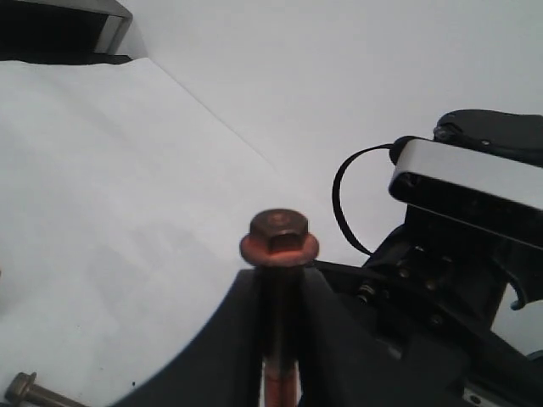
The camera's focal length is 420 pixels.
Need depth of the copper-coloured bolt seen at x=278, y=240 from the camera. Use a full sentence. Measured from the camera, the copper-coloured bolt seen at x=278, y=240 is 3.8 in away.
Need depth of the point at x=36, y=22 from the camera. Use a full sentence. Measured from the camera, the point at x=36, y=22 is 22.2 in away.
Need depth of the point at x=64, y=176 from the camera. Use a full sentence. Measured from the camera, the point at x=64, y=176 is 16.1 in away.
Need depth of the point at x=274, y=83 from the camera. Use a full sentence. Measured from the camera, the point at x=274, y=83 is 27.7 in away.
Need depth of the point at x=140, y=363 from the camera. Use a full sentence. Measured from the camera, the point at x=140, y=363 is 12.3 in away.
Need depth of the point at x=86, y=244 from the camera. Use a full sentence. Measured from the camera, the point at x=86, y=244 is 14.3 in away.
